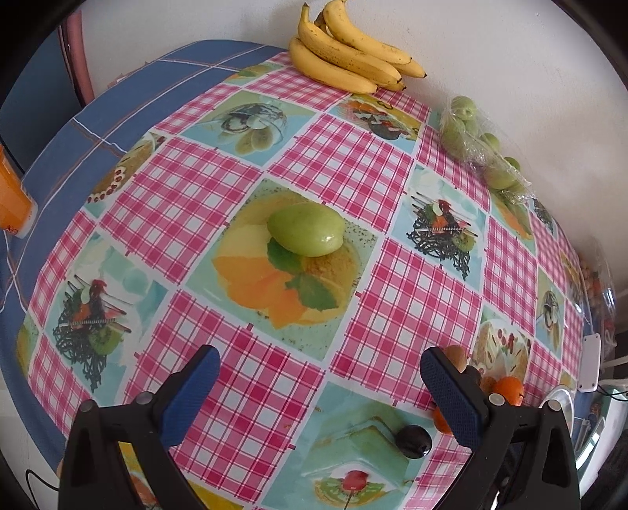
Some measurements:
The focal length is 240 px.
### In the photo, is the orange at (x=509, y=387) further right or further left than the green fruit at (x=308, y=229)?
right

### Relative to the photo, should the green fruit at (x=308, y=229) be pushed down or up so it arrives at the orange at (x=509, y=387)?
down

### Estimate the width of the green fruit at (x=308, y=229): is it above 2 centimetres?
yes

